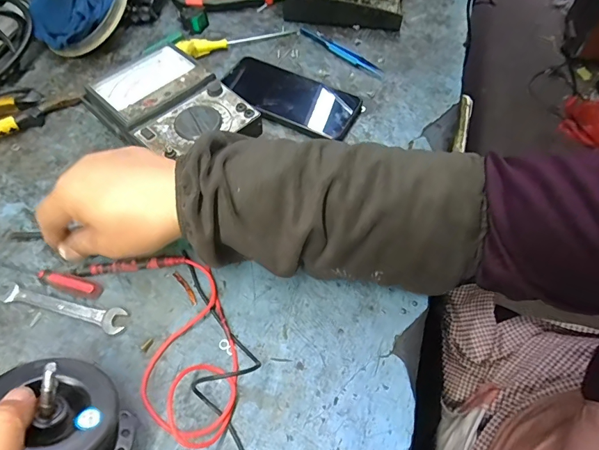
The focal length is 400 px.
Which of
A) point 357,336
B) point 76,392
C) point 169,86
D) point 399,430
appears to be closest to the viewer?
point 76,392

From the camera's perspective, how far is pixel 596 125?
4.777 feet

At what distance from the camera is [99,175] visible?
0.297 m

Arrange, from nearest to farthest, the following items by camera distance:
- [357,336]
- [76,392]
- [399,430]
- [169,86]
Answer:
[76,392] → [399,430] → [357,336] → [169,86]

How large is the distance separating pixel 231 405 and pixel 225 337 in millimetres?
52

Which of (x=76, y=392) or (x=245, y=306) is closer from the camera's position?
(x=76, y=392)

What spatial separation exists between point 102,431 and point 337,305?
19.2 centimetres

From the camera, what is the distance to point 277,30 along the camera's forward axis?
0.545m

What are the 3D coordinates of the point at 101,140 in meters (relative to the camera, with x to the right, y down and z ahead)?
(-0.221, -0.094, 0.439)

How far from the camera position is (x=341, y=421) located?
0.295m

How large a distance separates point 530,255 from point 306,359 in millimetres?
181

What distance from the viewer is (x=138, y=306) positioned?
340mm

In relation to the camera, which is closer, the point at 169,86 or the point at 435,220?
the point at 435,220

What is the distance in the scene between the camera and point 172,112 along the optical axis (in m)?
0.407

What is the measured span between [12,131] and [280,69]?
31.3 cm

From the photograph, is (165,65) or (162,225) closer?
(162,225)

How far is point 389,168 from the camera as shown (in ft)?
1.006

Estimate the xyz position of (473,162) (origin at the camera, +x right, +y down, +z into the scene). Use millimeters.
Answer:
(135, -48, 312)

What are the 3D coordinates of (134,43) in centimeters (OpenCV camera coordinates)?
(-22.1, -24.3, 52.9)

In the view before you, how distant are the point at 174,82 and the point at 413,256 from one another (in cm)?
30.2

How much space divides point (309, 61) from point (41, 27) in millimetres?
339

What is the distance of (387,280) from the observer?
324mm

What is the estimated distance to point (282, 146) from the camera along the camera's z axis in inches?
12.59
